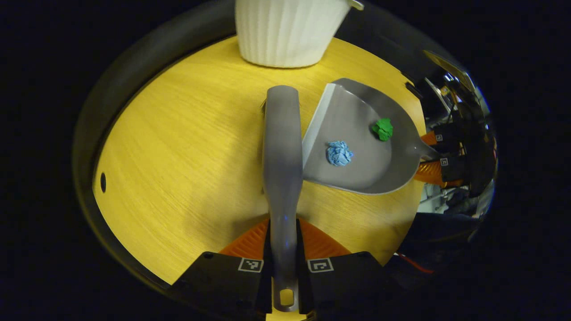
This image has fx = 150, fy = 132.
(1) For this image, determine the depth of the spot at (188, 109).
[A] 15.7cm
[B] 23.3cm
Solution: [A]
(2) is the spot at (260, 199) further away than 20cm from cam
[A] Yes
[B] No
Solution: [B]
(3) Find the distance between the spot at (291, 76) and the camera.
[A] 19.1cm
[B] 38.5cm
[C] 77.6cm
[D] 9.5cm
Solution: [A]
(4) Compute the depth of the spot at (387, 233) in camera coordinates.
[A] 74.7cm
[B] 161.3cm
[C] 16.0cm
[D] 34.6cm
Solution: [C]
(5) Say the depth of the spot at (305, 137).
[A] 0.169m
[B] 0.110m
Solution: [A]
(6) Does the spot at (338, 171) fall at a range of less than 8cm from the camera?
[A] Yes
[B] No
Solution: [B]
